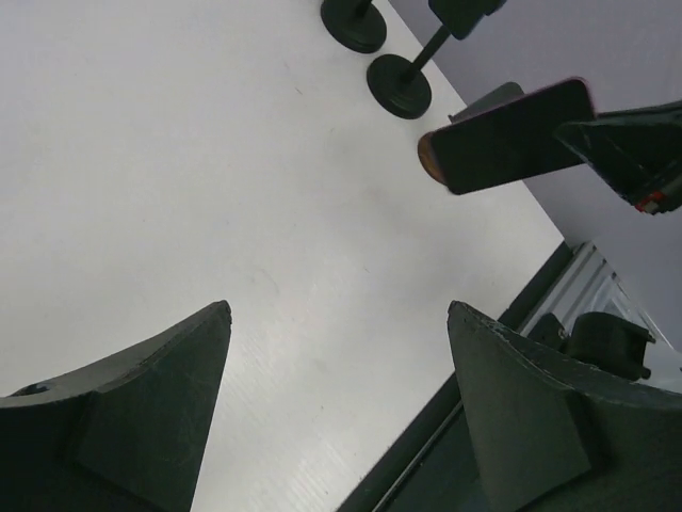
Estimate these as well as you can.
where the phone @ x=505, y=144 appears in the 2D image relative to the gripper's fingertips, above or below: Above
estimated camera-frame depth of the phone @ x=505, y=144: 14.7 inches
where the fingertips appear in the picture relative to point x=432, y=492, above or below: Above
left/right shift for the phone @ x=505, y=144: Right by 5.8 inches
